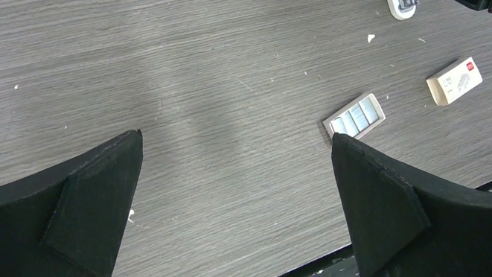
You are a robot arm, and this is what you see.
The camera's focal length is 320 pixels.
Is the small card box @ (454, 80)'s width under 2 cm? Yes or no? no
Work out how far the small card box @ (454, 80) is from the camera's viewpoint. 33.3 cm
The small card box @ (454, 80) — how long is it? 5.7 cm
